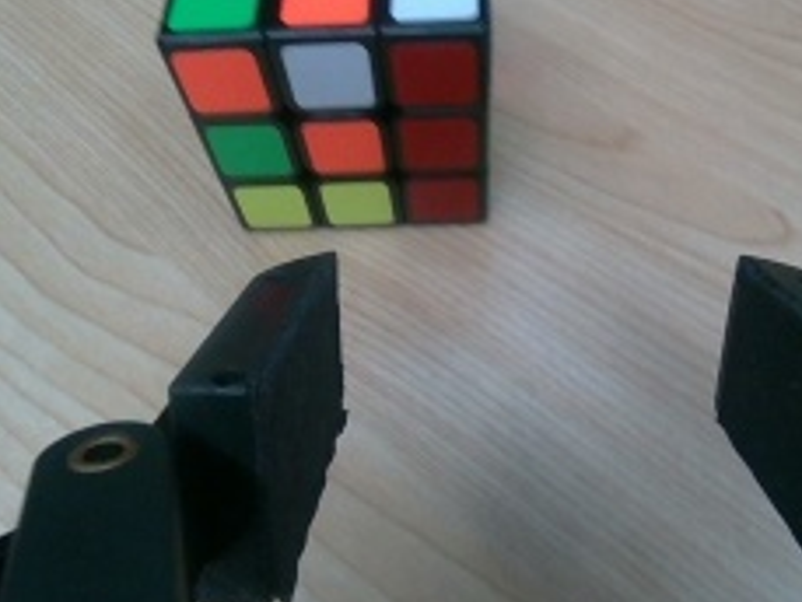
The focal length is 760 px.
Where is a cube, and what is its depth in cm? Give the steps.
Position in the image: (330, 47)
Edges: (159, 45), (488, 45)
Span in the image = 488 - 159 = 329 px
Physical span: about 5.5 cm
Depth = focal length * physical span / span in the image = 760 * 5.5 / 329 = 12.7 cm
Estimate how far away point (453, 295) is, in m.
0.162
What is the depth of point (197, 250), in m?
0.170
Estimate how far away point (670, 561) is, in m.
0.134
